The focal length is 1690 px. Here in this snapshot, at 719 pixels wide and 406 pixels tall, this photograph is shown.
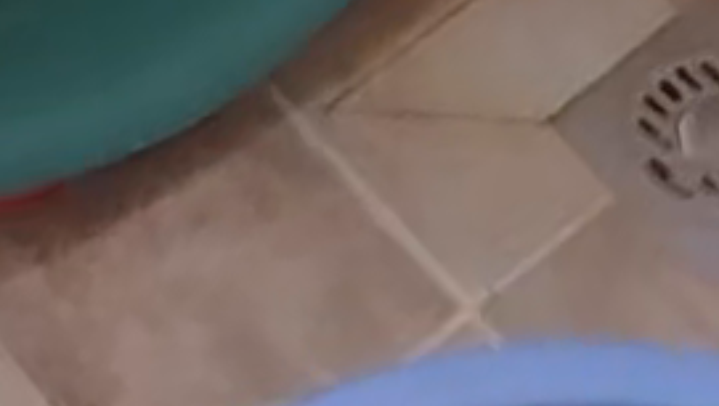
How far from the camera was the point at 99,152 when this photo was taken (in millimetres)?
627

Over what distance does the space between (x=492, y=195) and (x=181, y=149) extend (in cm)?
12.5

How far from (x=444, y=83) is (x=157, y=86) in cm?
12.7

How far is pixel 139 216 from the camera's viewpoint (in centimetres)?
65.8

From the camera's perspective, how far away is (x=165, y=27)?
632 mm

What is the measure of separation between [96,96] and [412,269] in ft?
0.459

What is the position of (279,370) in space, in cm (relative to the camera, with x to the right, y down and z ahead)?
(-3.0, 6.3, 63.8)

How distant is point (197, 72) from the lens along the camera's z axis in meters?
0.640

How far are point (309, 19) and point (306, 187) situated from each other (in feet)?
0.216

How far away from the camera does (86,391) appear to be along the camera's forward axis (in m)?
0.632

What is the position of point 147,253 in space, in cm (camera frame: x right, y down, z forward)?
(-8.2, 1.9, 65.2)

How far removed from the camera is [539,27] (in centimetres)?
71.3

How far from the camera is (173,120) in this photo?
63.9cm

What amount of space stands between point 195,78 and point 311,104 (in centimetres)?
6.1

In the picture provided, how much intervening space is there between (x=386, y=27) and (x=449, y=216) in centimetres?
8.6

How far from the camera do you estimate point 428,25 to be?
70.5 cm

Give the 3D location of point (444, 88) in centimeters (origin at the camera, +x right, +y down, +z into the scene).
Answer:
(3.5, -4.7, 69.4)

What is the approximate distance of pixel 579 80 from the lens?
2.315 feet
